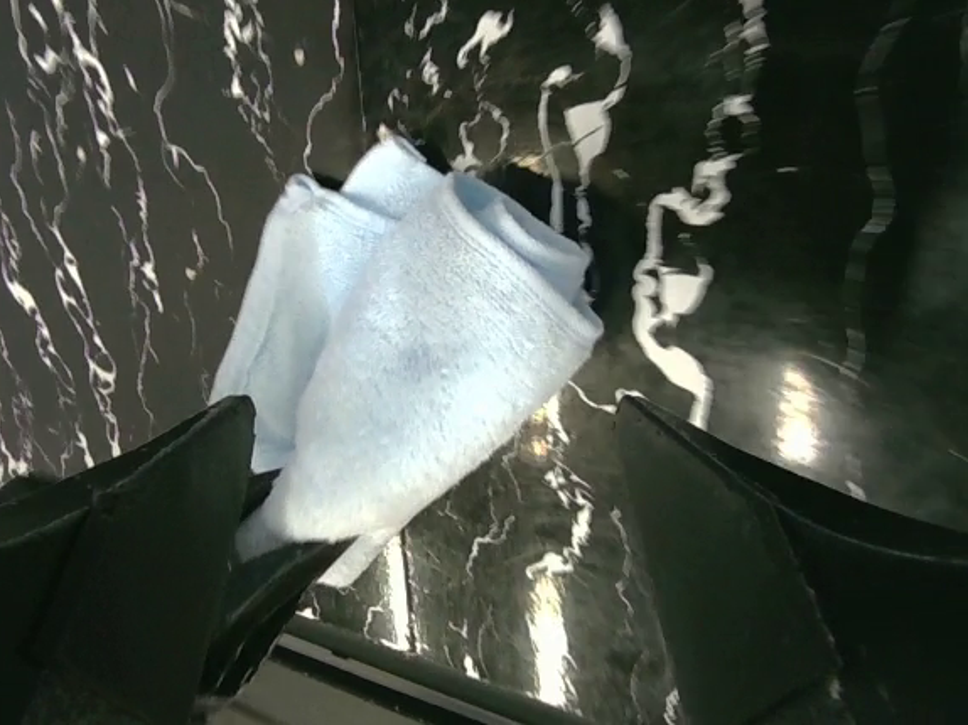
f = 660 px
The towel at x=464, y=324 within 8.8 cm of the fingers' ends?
Yes
